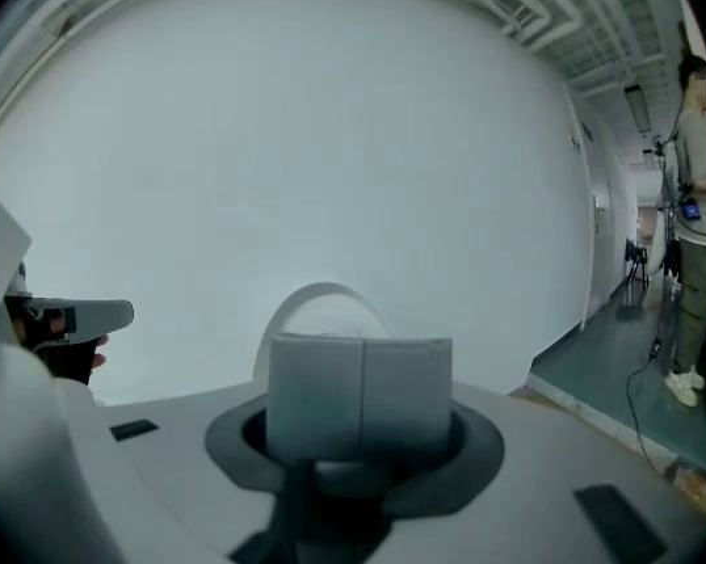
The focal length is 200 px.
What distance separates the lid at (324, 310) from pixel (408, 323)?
294 millimetres
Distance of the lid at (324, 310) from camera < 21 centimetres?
no
